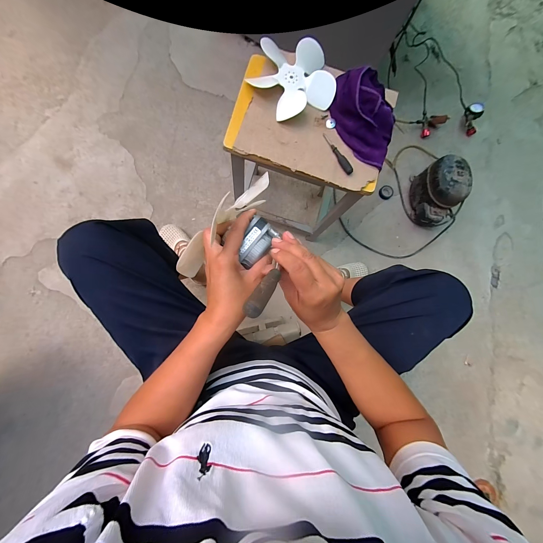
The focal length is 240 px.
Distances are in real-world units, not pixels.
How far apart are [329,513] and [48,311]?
1012mm

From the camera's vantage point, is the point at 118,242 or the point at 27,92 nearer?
the point at 118,242

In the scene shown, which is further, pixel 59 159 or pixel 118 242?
pixel 59 159

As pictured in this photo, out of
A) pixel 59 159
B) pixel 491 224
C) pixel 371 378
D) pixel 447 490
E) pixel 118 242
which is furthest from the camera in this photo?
pixel 491 224

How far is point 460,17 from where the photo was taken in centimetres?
112.6

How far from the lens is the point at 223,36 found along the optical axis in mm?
967

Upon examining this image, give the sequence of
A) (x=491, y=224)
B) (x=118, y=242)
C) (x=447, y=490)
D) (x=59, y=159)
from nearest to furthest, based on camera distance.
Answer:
1. (x=447, y=490)
2. (x=118, y=242)
3. (x=59, y=159)
4. (x=491, y=224)

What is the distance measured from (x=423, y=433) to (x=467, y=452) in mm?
887

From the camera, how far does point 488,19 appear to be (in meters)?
1.12

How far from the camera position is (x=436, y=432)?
1.066 ft

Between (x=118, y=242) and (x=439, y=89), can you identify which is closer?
(x=118, y=242)

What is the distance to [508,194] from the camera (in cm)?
100.8

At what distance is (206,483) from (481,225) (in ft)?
4.27

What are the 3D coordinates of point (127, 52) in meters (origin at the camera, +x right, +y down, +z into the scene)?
(-0.571, -0.868, 0.948)

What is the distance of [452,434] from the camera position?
900 millimetres

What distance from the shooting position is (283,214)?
95.7 centimetres

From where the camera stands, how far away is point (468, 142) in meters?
1.05

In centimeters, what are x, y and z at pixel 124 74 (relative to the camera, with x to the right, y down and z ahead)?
(-57.6, -77.3, 93.9)

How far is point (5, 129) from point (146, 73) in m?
0.55

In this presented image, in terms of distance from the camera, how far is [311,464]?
21.7cm

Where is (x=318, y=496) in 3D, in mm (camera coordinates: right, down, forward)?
(38, 182, 194)

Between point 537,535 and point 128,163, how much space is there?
1.95 meters

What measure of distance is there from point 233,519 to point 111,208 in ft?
3.22
